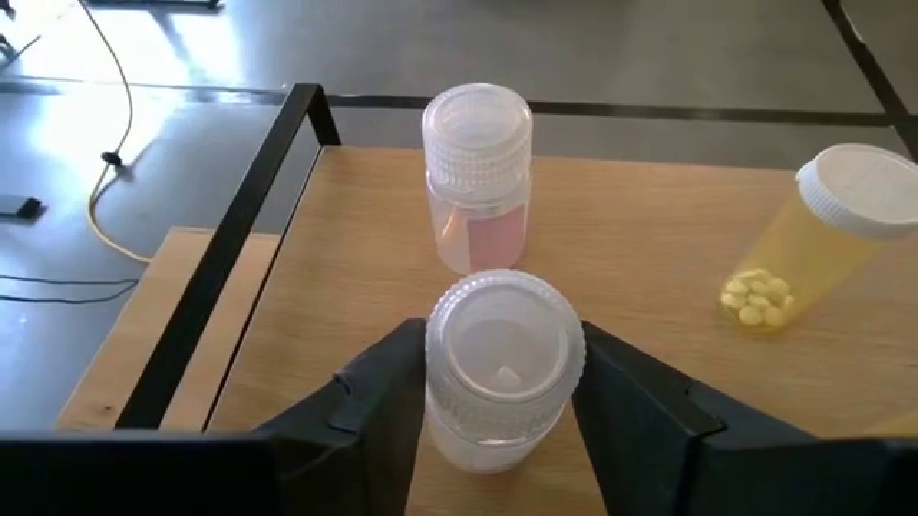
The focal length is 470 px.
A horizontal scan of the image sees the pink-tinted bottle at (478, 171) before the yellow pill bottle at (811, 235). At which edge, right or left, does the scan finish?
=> right
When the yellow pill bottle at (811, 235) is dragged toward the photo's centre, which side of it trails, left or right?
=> right
